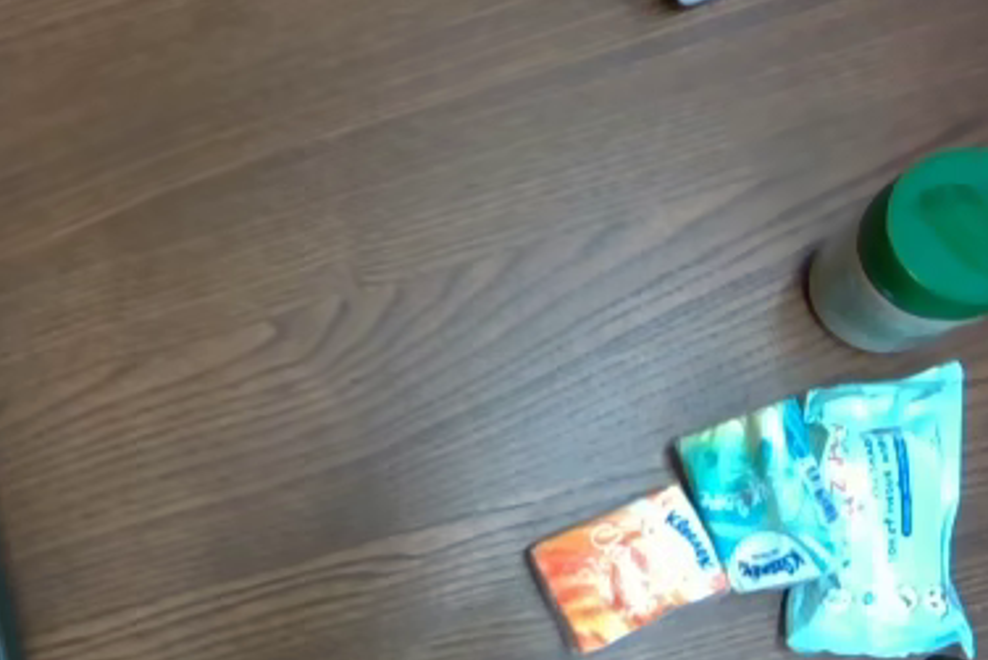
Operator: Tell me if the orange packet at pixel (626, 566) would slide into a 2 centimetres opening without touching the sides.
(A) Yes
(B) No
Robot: B
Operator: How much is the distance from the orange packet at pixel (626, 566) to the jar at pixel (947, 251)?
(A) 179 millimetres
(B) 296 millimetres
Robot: A
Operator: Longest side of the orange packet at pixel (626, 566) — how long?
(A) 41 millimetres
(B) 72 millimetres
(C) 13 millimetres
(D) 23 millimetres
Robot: B
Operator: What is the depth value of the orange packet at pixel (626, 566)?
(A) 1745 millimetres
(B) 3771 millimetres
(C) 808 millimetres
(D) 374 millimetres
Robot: D
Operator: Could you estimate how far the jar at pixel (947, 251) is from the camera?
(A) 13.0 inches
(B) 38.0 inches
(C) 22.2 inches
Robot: A
